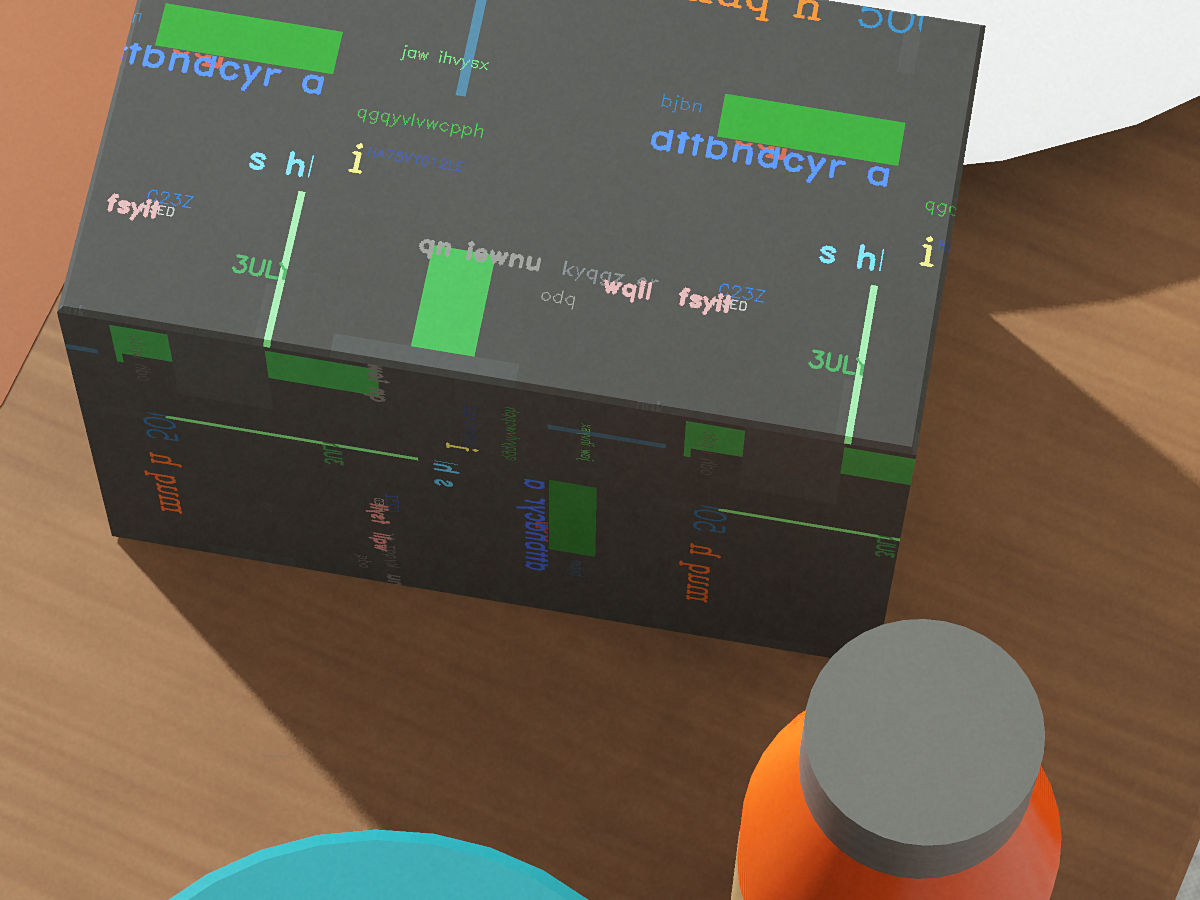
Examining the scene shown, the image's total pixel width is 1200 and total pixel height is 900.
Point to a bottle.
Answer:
(905,779)

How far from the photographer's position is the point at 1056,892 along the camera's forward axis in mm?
651

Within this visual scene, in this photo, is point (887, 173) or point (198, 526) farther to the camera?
point (198, 526)

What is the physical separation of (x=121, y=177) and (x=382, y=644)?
0.098 metres

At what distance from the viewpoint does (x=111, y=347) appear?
60.7 cm

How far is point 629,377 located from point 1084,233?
0.131 metres

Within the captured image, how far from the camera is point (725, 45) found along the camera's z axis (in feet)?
2.023

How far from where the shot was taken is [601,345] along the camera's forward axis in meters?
0.597

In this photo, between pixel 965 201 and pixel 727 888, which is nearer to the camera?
pixel 727 888

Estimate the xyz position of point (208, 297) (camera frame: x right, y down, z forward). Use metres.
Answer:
(-0.055, -0.022, 0.599)

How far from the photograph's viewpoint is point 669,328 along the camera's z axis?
59.8 cm

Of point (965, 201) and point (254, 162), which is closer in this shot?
point (254, 162)

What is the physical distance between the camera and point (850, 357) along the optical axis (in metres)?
0.596

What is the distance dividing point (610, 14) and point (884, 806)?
0.148 meters

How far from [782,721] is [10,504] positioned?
12.8 centimetres

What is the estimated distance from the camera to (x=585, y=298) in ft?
1.967

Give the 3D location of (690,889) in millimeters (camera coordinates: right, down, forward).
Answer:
(14, 68, 651)

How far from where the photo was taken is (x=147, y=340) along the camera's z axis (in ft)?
1.975
